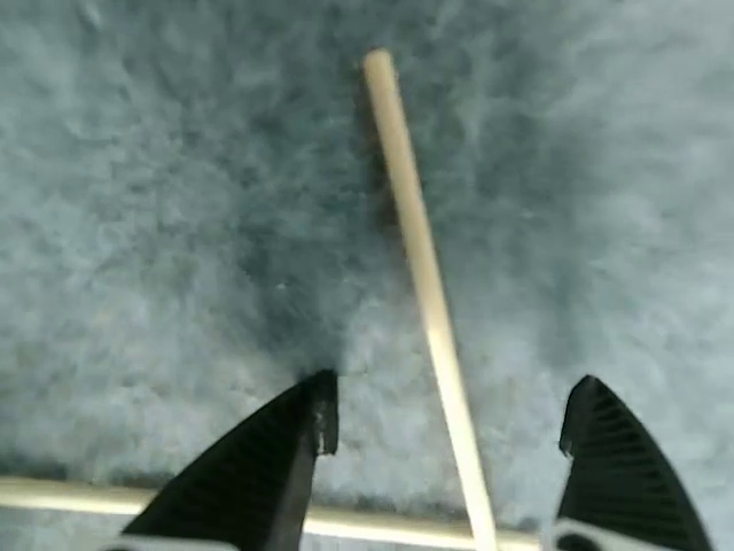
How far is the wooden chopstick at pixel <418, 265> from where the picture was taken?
0.115 m.

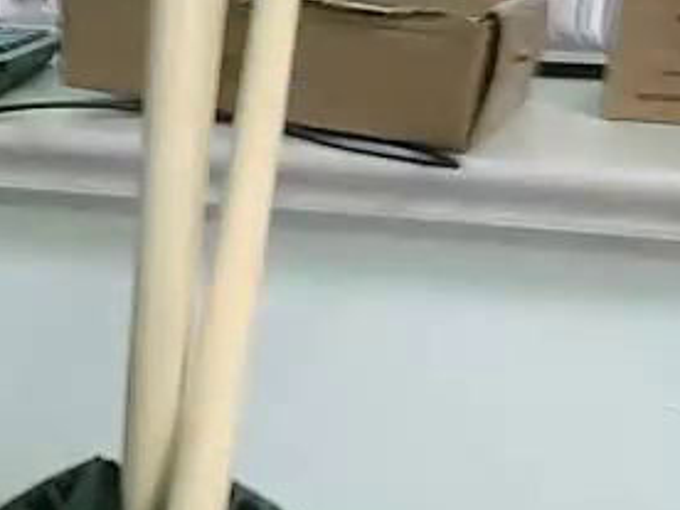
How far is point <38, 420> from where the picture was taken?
0.510 m.

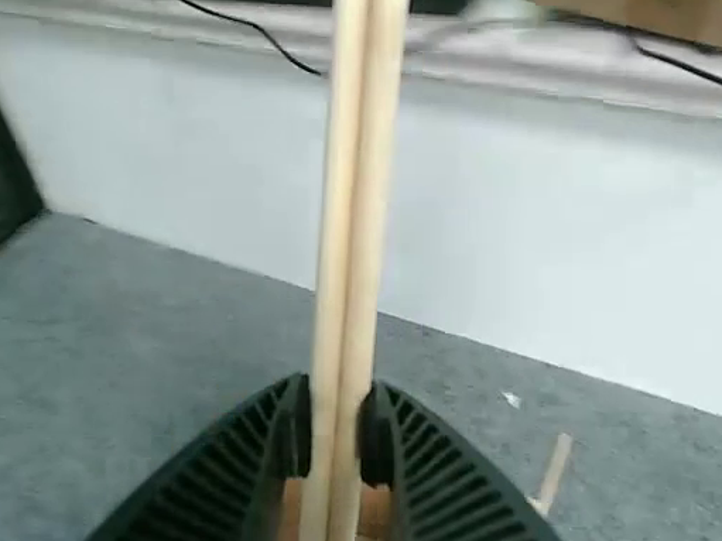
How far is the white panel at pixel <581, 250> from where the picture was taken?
0.440 m.

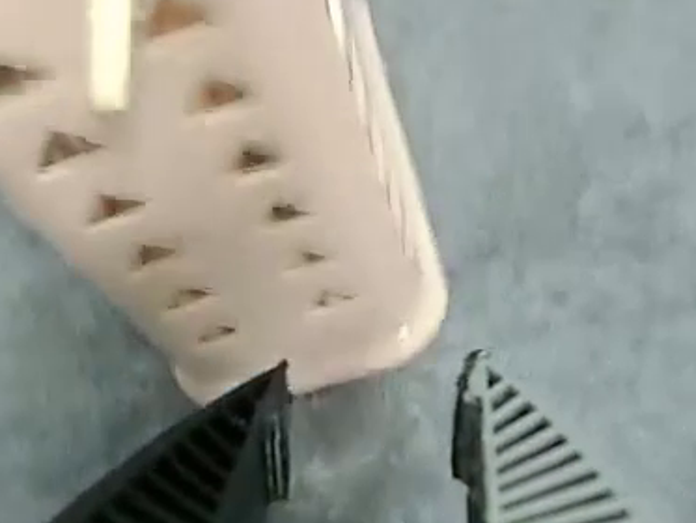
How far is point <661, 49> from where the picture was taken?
0.224 m.

